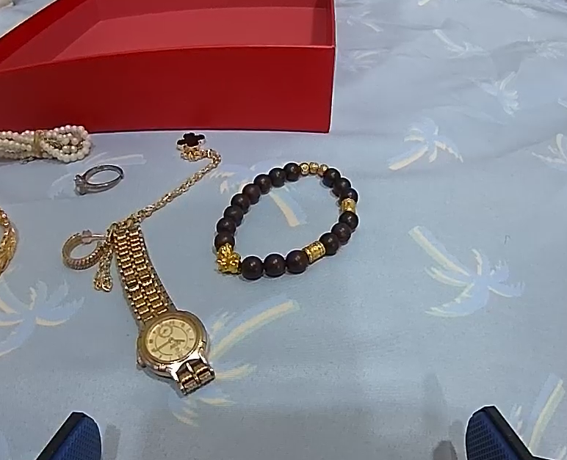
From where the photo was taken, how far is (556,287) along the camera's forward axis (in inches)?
6.44

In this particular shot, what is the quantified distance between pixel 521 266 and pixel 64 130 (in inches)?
9.40

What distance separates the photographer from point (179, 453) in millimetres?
117

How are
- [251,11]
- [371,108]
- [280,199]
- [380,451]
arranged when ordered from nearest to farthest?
[380,451], [280,199], [371,108], [251,11]

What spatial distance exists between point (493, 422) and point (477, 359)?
48mm

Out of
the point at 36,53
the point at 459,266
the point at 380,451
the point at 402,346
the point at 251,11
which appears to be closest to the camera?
the point at 380,451

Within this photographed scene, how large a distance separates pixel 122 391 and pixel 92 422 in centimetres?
2.7

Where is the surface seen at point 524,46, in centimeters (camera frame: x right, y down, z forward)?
(20.7, -16.7, 33.6)

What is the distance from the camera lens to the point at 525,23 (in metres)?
0.359

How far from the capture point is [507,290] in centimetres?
16.2

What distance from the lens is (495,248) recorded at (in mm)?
179

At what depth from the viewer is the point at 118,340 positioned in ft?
0.476

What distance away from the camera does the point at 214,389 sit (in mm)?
132

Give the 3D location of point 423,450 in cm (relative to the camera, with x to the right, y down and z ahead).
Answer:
(4.1, 6.3, 11.7)

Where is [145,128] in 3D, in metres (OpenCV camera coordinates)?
(-0.077, -0.059, 0.243)

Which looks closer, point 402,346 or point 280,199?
point 402,346

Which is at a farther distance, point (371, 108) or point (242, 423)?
point (371, 108)

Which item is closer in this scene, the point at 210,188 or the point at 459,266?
the point at 459,266

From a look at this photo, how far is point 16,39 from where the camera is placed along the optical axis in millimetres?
294

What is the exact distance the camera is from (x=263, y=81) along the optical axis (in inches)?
8.65

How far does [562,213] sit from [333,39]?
145 millimetres

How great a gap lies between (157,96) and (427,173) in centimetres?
14.4

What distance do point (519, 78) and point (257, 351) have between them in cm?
29.2
